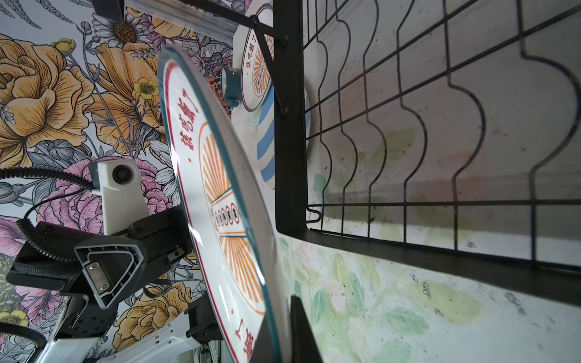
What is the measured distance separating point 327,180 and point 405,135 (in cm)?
11.8

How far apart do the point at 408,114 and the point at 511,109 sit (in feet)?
0.212

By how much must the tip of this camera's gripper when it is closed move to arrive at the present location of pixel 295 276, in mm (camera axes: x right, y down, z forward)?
(20, 90, 270)

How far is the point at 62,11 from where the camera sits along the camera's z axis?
527mm

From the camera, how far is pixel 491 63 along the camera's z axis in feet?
0.457

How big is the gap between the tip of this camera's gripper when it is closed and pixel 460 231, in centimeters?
15.4

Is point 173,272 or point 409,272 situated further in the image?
point 173,272

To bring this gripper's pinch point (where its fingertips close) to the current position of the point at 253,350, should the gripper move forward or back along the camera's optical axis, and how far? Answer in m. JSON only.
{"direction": "back", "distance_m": 0.029}

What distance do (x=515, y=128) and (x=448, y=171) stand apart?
0.139ft

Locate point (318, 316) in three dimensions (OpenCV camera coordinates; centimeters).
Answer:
(5.1, 17.8, 31.2)

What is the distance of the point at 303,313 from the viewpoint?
0.267ft

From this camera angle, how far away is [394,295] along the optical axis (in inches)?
8.20

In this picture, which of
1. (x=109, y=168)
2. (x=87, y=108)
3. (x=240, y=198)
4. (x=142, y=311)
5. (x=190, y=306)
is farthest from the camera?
(x=142, y=311)

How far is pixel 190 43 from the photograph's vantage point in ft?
2.212

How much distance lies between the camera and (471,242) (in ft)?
0.501

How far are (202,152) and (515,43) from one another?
0.729ft

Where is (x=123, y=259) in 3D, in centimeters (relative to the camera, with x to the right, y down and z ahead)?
(-15.4, 5.9, 19.5)

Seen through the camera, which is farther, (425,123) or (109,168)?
(109,168)

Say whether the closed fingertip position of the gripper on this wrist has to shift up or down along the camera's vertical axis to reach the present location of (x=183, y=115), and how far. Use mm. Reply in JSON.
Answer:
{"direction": "up", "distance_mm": 103}

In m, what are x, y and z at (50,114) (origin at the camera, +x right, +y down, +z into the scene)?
(-0.605, -0.191, 0.526)

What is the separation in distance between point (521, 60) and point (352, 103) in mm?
134

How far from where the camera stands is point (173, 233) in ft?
0.899

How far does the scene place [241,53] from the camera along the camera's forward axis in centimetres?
61.6

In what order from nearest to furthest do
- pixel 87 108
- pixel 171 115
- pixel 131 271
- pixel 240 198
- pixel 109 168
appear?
pixel 240 198
pixel 171 115
pixel 131 271
pixel 109 168
pixel 87 108

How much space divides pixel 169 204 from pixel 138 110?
284 mm

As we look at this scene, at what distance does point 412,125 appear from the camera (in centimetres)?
18.3

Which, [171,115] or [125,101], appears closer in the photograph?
[171,115]
